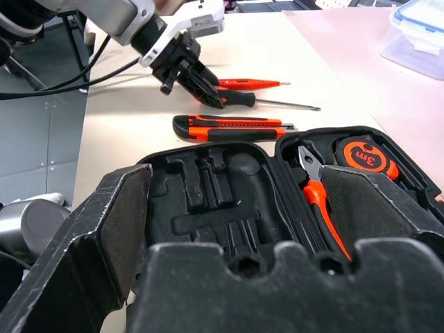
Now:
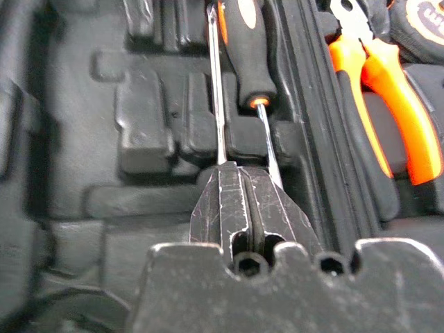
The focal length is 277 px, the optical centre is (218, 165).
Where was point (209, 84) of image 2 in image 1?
[240, 227]
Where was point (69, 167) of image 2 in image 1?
hidden
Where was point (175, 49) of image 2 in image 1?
[215, 206]
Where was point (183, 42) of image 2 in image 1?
[219, 202]
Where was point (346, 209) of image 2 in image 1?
hidden
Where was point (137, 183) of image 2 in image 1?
hidden
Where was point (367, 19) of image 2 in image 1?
[323, 165]
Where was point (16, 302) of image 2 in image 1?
out of view
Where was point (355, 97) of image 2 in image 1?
[325, 219]
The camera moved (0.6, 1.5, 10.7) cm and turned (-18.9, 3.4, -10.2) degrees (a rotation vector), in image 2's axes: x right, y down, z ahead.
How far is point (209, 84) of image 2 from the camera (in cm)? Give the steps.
Same point in image 1: (240, 227)
Lens distortion: small
Without the rotation = (240, 227) rotated by (18.9, -3.4, 10.2) degrees = (220, 136)
Disparity in y = 136 - 84 = 52 px
Pixels from centre = 136 - 165 = -29 px
Depth = (focal length · move down - pixels from centre · move ahead) / disparity = (277 · 1.5 - (-29) · 10.7) / 52 = (415.5 - (-310.3)) / 52 = 725.8 / 52 = 14.0 cm
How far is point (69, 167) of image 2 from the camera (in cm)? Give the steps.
Same point in image 1: hidden, so can't triangulate
Depth by eye ≈ 11.9 cm
